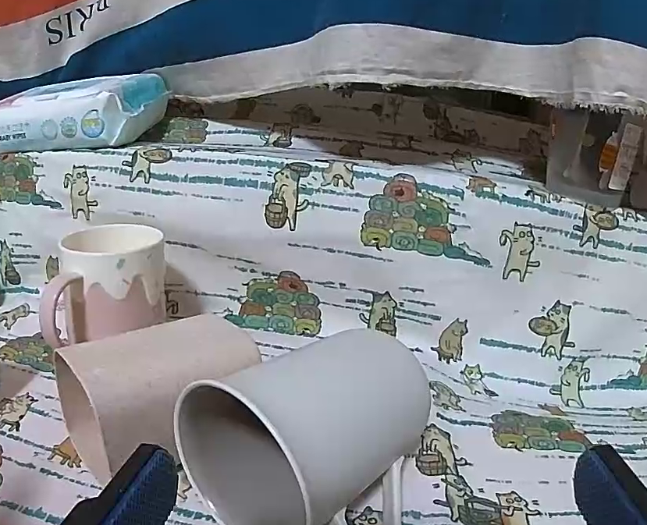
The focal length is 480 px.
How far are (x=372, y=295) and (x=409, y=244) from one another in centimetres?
5.5

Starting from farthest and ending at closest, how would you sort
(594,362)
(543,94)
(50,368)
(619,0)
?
(594,362) > (543,94) > (50,368) > (619,0)

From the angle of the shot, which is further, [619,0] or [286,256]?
[286,256]

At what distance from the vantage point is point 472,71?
14.44 inches

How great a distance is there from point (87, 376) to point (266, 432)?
3.97 inches

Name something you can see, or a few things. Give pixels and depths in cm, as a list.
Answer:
- beige cup (143, 384): 21.0 cm
- grey cup (300, 430): 17.1 cm

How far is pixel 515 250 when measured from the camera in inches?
15.03

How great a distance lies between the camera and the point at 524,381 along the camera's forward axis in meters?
0.396

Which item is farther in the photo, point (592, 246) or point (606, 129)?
point (592, 246)

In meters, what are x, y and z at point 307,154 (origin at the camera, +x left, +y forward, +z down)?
(0.016, 0.427, -0.098)

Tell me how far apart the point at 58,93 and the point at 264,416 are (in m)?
0.418

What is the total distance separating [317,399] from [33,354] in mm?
276

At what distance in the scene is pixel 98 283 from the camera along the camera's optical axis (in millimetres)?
302

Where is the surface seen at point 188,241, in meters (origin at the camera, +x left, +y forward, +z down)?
(0.118, 0.408, -0.020)

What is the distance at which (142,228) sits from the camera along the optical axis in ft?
1.213

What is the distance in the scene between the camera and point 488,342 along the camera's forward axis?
406 mm

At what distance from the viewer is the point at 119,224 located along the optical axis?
1.223 ft

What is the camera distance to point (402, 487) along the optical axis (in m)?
0.236
